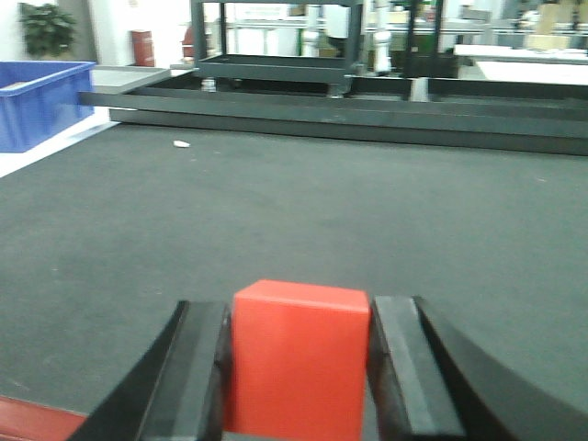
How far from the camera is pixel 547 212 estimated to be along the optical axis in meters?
0.769

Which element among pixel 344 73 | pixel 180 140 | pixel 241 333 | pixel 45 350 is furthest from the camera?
pixel 344 73

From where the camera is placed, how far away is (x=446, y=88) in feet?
6.193

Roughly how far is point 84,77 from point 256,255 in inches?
43.62

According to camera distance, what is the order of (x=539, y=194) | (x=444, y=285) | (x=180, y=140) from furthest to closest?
(x=180, y=140) > (x=539, y=194) > (x=444, y=285)

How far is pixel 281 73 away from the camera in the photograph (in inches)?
69.35

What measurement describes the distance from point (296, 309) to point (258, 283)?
1.7cm

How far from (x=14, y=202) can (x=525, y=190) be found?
0.929 meters

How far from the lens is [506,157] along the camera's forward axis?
1002 mm

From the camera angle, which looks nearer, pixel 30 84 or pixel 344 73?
pixel 30 84

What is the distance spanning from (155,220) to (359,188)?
37.7 centimetres

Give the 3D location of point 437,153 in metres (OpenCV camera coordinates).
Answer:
(0.327, -0.117, 1.034)

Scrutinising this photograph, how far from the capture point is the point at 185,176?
0.921 m

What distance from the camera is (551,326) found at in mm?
519

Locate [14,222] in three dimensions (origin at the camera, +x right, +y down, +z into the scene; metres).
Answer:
(-0.454, 0.028, 0.746)

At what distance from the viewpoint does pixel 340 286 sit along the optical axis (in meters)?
0.590

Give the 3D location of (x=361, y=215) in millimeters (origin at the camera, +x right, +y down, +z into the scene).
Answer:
(115, 17, 769)

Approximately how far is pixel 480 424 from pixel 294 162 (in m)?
0.933

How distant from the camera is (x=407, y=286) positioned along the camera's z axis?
0.589m

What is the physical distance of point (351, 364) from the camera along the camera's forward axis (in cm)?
10.8

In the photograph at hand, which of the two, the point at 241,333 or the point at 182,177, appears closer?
the point at 241,333

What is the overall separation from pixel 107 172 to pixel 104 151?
0.153 meters

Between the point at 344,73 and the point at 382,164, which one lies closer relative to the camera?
the point at 382,164
